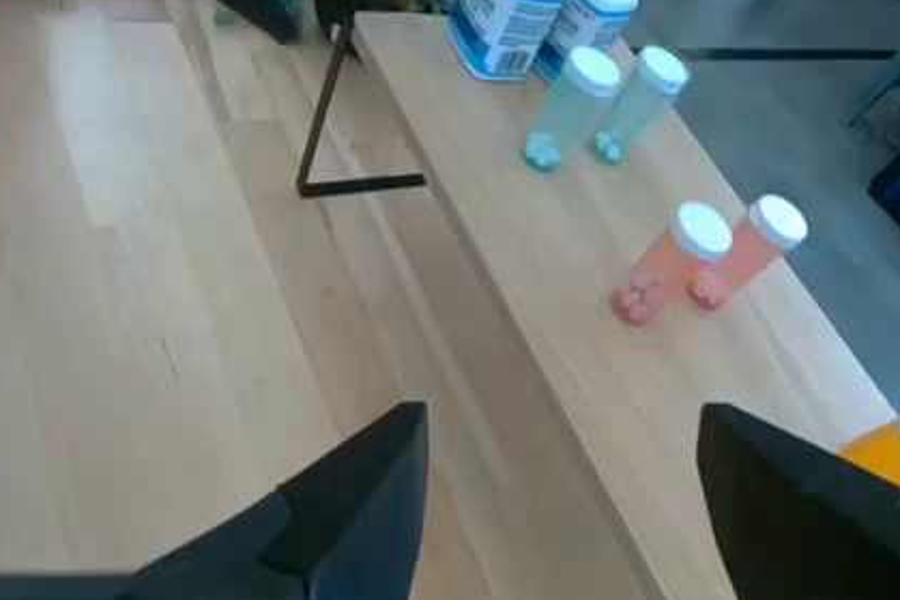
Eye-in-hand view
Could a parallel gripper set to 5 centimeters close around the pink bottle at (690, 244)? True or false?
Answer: true
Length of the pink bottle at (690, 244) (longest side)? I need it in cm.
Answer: 6.5 centimeters
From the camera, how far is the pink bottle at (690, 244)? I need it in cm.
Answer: 28.3 centimeters
